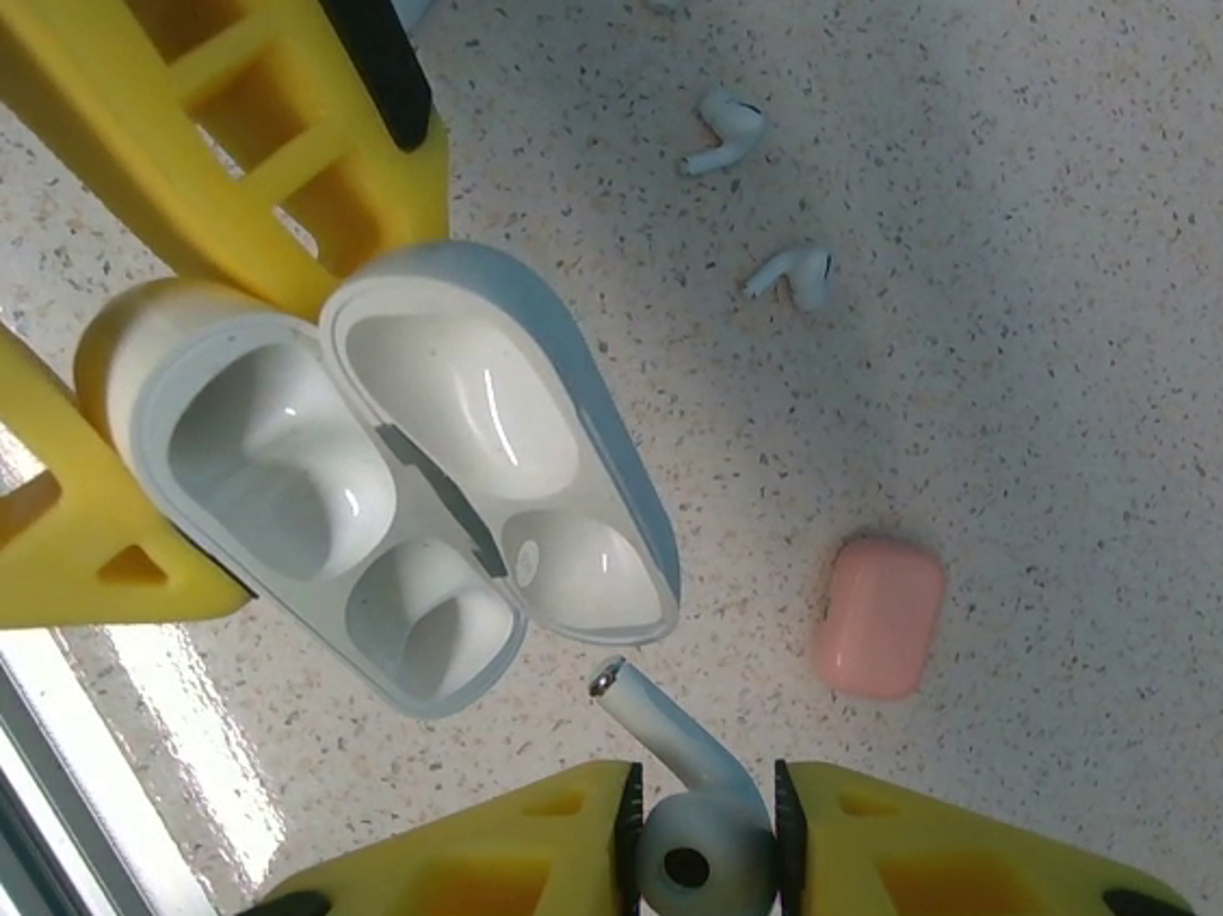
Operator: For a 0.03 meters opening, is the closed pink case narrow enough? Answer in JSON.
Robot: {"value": false}
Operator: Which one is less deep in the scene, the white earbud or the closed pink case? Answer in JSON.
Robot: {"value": "white earbud"}
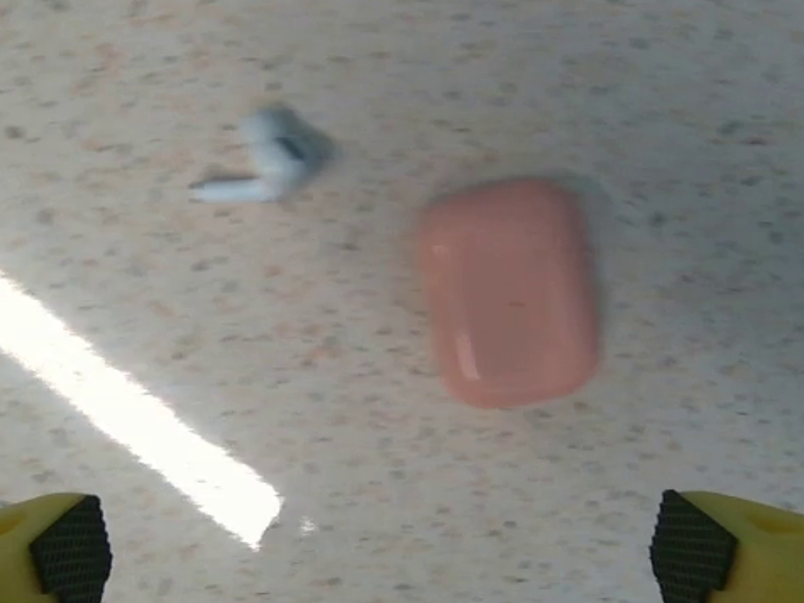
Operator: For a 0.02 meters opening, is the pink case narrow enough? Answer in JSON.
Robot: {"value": false}
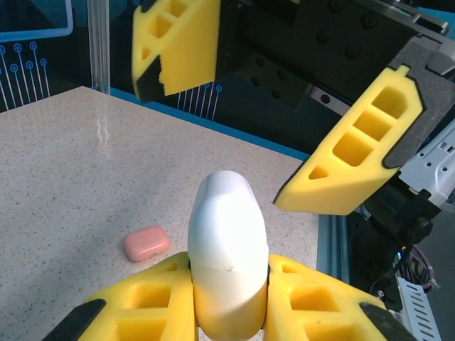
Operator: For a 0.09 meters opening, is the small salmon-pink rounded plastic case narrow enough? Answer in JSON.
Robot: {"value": true}
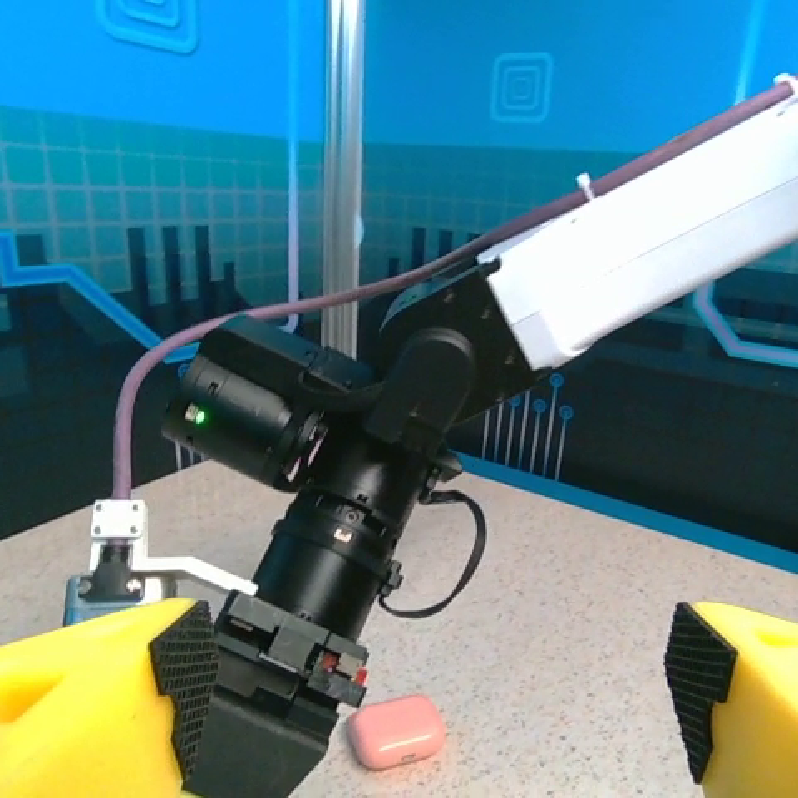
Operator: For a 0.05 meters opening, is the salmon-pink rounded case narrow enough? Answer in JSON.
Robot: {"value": true}
